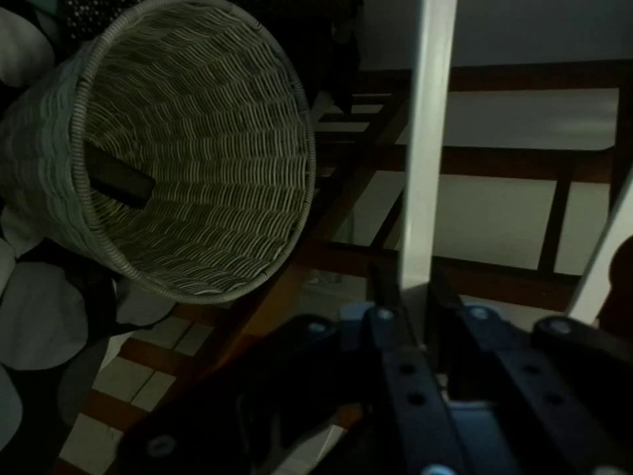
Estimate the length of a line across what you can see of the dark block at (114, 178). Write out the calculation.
Physical span ≈ 4.7 cm
Edge pixels: (106, 194), (123, 161)
Apparent span = √((123 - 106)² + (194 - 161)²) = 37 px
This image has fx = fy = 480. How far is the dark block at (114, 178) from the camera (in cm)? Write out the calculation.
Depth = focal length · physical span / apparent span = 480 · 4.7 / 37 = 61.0 cm
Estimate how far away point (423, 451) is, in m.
0.073
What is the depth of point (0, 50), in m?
0.513
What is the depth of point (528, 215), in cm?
99.6
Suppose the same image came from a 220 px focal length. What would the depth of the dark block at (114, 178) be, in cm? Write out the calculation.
Depth = focal length · physical span / apparent span = 220 · 4.7 / 37 = 27.9 cm
